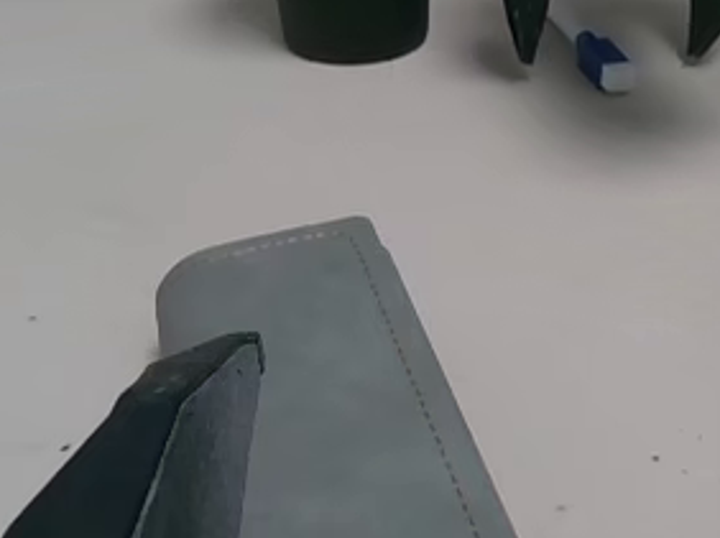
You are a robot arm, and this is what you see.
What's the distance to the spot at (491,36) from the camera position? No need to be exact. Spell it out.

four hundred twenty-three millimetres

Please determine how far apart the spot at (190,368) and the spot at (491,36) are. No need to be exact. Spell it out.

three hundred thirty-eight millimetres

Which is closer: the spot at (570,238), the spot at (190,368)?

the spot at (190,368)

Guess how far the spot at (606,184) is from the lens. No need to be exact. Spell it out.

three hundred eighteen millimetres

What's the distance to the spot at (60,365) from the camera position? No need to be exact. Spell it out.

two hundred sixty-three millimetres

How far is it from the spot at (60,365) over to the spot at (220,472)? No need to be exact. Spell it out.

one hundred sixty-four millimetres

Give me the range from the camera to the spot at (220,472). No need to be exact. Spell it out.

one hundred ten millimetres

Tell me the distance from the viewpoint to the spot at (402,110). No need to be exact. Spell it out.

three hundred seventy-one millimetres

